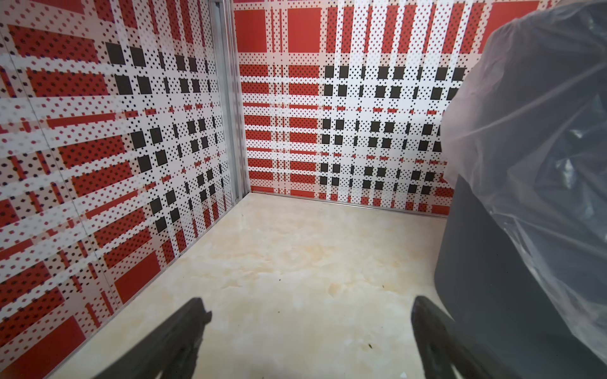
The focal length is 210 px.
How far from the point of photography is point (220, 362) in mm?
213

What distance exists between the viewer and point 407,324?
25.3 cm

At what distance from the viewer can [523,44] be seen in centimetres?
15.7

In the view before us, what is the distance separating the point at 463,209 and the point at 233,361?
0.959 ft

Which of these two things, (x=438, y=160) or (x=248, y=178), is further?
(x=248, y=178)

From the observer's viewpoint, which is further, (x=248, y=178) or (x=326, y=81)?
(x=248, y=178)

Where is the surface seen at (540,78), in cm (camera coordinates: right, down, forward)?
(16.1, -7.0, 14.6)

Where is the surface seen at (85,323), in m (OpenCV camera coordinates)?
(-0.280, 0.161, 0.269)

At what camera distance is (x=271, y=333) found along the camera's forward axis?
9.45 inches

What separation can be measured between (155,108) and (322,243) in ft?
1.114

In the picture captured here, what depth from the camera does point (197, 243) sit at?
1.215ft

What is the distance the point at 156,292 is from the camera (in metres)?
0.282

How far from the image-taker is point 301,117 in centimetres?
50.2

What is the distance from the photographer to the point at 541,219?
0.146 metres

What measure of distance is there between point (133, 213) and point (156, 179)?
58 mm

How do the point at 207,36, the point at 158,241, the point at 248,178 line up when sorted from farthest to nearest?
the point at 248,178, the point at 207,36, the point at 158,241

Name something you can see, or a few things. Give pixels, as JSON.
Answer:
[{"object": "clear plastic bag", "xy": [532, 131]}]

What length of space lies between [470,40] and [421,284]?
41.4cm
